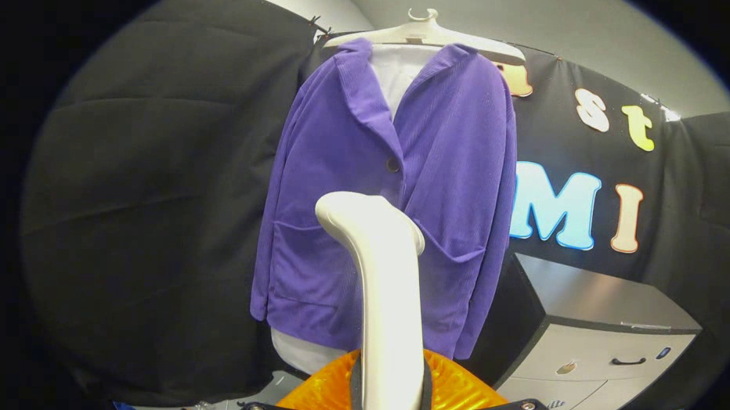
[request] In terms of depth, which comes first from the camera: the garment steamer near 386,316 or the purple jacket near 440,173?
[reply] garment steamer
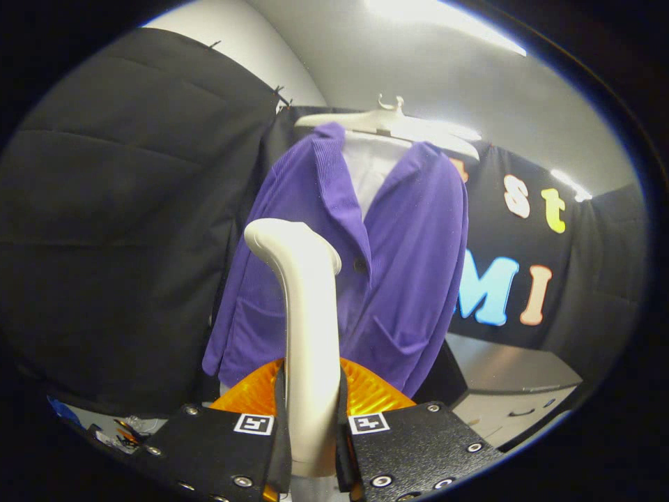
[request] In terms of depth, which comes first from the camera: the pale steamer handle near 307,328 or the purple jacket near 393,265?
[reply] pale steamer handle
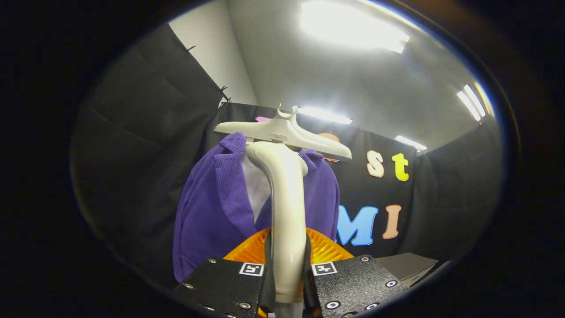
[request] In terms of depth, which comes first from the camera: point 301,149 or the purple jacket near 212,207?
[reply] purple jacket near 212,207
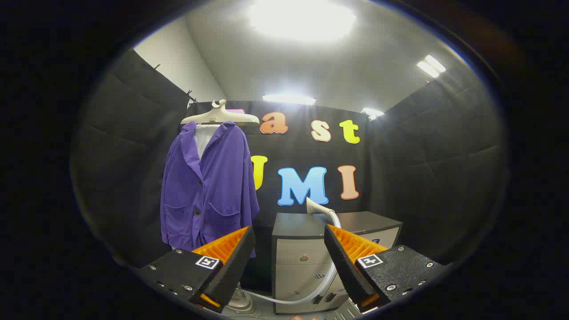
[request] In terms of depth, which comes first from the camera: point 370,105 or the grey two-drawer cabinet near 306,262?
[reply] grey two-drawer cabinet near 306,262
